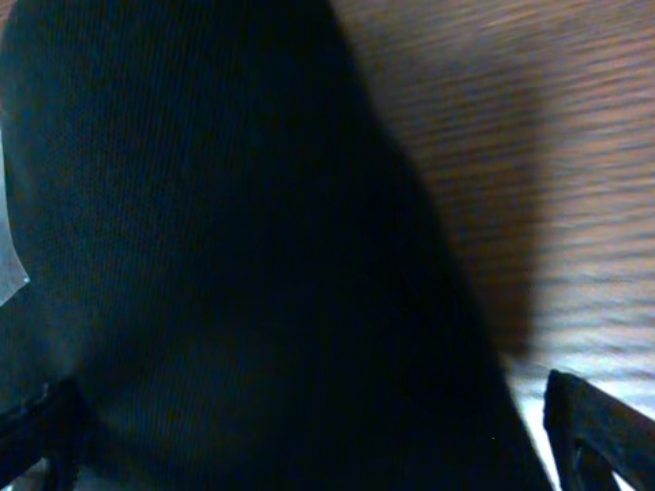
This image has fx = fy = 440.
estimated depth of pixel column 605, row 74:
10.4cm
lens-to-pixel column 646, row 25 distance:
10.2cm
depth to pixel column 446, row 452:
11.1cm
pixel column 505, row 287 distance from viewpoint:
11.3cm
